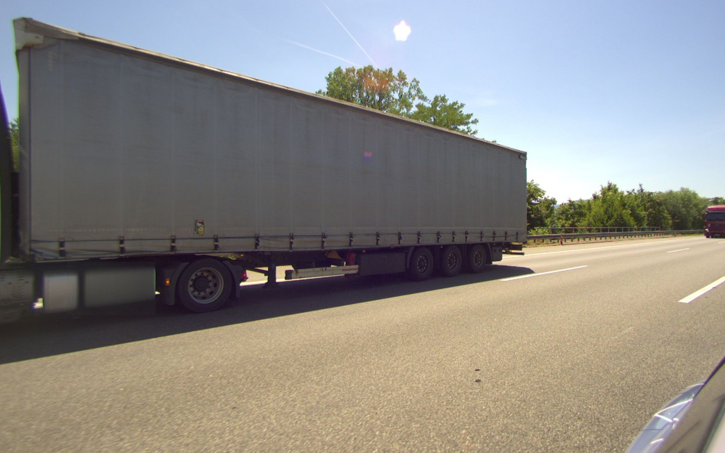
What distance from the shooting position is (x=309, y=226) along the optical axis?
777cm

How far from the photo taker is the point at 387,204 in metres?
9.20

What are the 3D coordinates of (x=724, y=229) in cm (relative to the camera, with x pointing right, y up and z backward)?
(4336, -36, -4671)

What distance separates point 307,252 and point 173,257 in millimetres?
2682

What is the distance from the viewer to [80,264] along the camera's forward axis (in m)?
5.69

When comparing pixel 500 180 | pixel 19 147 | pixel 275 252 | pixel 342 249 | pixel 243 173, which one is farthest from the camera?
pixel 500 180

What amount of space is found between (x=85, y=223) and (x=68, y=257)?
1.60ft

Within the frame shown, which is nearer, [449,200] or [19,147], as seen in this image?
[19,147]

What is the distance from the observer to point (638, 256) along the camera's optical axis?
1714cm

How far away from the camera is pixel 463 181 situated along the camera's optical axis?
11285 mm

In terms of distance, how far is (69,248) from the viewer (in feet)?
17.2

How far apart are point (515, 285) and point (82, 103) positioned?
9.01 metres

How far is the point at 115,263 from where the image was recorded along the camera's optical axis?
6344 mm

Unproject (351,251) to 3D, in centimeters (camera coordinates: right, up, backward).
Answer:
(-26, -58, -925)

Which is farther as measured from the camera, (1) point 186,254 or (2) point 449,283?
(2) point 449,283

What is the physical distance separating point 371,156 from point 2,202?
641 centimetres

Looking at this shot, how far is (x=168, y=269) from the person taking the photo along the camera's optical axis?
6160 millimetres

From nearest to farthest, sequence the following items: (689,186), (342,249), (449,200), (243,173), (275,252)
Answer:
(243,173), (275,252), (342,249), (449,200), (689,186)

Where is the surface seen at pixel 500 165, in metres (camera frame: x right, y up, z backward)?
(4.49, 1.93, -12.60)

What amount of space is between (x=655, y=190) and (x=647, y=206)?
26.5 ft

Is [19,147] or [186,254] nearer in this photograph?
[19,147]

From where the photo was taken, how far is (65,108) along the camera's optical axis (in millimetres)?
5245

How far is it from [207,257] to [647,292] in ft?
29.4
